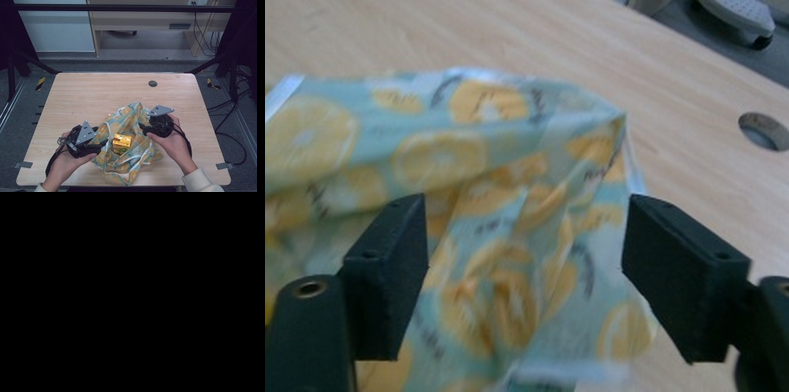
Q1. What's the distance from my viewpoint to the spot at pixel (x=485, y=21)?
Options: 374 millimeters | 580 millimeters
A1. 374 millimeters

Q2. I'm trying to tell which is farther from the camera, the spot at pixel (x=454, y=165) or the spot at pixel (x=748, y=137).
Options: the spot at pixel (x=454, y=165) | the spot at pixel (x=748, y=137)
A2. the spot at pixel (x=748, y=137)

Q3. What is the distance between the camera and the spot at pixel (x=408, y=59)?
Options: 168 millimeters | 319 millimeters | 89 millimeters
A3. 319 millimeters

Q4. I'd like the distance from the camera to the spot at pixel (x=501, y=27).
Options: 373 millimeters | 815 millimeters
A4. 373 millimeters

